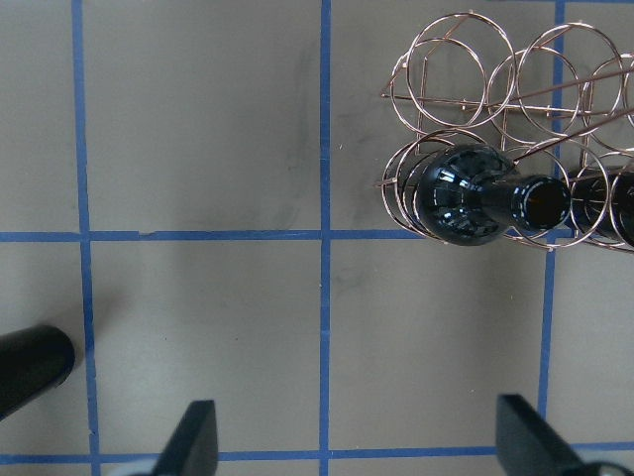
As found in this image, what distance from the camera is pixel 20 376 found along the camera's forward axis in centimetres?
38.3

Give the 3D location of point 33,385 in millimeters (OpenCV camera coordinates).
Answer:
(-253, 131, 398)

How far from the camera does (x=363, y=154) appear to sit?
0.467 m

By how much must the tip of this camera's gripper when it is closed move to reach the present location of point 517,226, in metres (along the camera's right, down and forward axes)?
(0.086, -0.064, 0.069)

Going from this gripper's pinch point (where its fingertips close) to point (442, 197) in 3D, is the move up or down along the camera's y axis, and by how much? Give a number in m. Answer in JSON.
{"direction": "up", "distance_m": 0.085}

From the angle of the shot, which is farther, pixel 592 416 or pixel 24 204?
pixel 592 416

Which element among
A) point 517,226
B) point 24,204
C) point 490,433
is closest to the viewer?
point 517,226

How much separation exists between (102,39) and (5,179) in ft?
0.562

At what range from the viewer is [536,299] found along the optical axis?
48.8 cm

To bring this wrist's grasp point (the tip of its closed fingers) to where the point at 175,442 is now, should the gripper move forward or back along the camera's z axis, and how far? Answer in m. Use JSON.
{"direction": "back", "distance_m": 0.042}

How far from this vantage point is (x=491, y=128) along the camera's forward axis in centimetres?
46.9

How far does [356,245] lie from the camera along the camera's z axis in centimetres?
47.6

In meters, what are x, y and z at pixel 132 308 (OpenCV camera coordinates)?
(-0.198, 0.077, 0.474)

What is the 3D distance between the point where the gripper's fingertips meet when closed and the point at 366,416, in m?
0.362

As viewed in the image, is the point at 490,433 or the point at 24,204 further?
the point at 490,433

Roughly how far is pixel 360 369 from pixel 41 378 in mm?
304

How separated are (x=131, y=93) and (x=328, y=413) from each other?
0.387 m

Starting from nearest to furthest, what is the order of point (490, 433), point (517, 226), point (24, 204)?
point (517, 226) → point (24, 204) → point (490, 433)

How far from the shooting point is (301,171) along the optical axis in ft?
1.531

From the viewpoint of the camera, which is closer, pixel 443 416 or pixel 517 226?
pixel 517 226

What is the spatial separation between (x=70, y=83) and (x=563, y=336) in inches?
22.51

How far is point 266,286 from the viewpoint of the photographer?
0.477 meters

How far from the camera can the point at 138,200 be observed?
46.4 cm

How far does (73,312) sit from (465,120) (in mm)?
449

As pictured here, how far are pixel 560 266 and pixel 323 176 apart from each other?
26.8cm

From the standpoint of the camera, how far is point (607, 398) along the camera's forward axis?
0.501m

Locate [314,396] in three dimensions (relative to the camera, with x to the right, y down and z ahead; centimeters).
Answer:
(-0.9, 17.2, 48.9)
